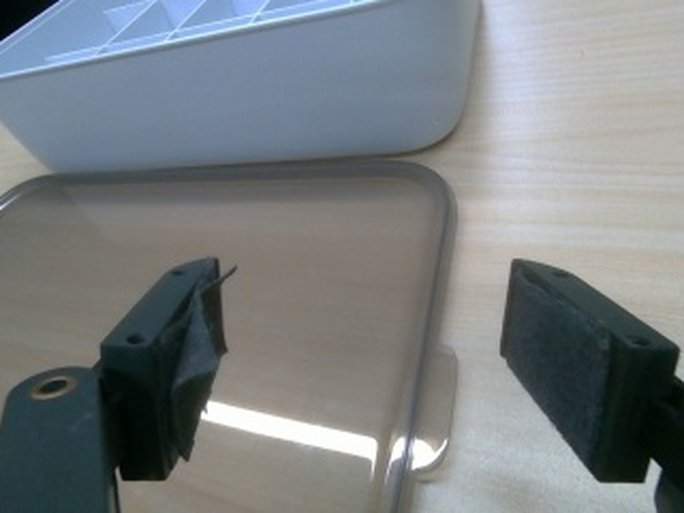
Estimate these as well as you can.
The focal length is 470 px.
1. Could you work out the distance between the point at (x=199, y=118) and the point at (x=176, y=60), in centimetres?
3.5 cm
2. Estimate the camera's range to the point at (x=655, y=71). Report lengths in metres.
0.245 m
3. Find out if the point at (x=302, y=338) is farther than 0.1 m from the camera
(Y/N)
Y
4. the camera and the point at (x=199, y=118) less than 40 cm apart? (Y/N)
Y
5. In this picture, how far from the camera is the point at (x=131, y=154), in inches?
11.6 in
